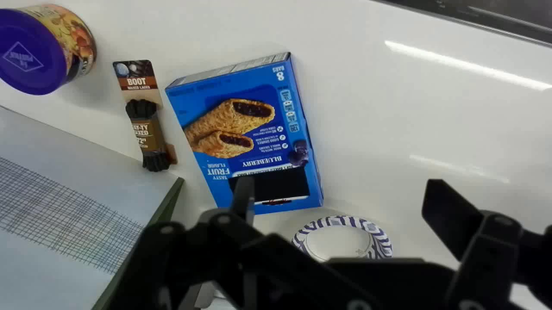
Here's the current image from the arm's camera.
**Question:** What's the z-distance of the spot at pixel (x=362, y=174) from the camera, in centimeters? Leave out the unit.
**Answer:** 43.3

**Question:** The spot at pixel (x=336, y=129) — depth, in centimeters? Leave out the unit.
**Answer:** 40.0

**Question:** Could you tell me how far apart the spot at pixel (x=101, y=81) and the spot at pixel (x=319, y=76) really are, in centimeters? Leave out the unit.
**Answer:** 27.6

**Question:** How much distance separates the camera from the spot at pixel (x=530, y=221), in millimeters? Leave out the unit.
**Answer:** 441

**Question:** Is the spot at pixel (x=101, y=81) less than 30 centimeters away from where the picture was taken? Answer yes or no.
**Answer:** no

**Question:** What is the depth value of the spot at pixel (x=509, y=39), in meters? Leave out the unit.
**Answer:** 0.324

